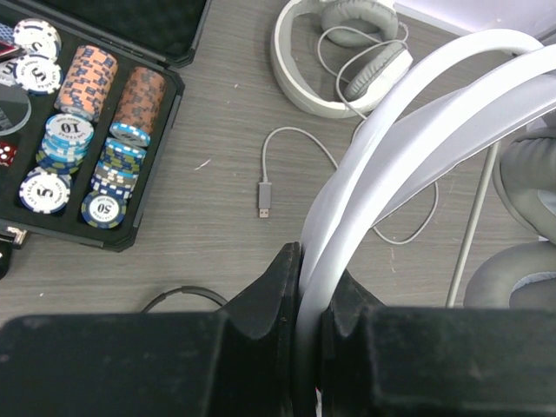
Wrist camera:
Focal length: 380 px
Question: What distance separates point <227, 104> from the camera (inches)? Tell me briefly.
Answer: About 20.2 in.

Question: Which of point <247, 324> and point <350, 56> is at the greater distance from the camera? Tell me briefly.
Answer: I'd go with point <350, 56>.

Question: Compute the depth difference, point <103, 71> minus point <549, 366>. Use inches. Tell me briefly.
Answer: Point <103, 71> sits 14.5 in further back.

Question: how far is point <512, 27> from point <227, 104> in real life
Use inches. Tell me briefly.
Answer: That's roughly 25.3 in.

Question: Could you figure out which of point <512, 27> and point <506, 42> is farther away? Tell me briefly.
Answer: Point <512, 27> is deeper.

